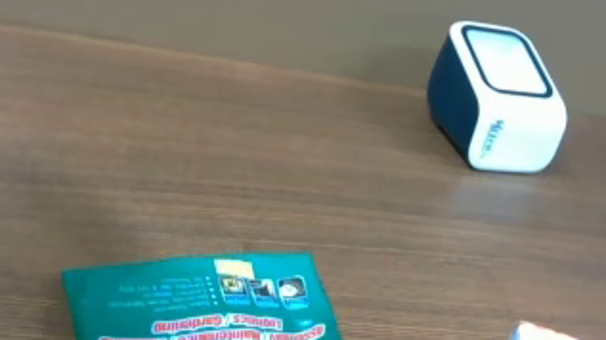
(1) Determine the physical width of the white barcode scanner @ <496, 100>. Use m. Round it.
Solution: approx. 0.12 m
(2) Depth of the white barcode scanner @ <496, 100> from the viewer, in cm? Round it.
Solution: approx. 51 cm
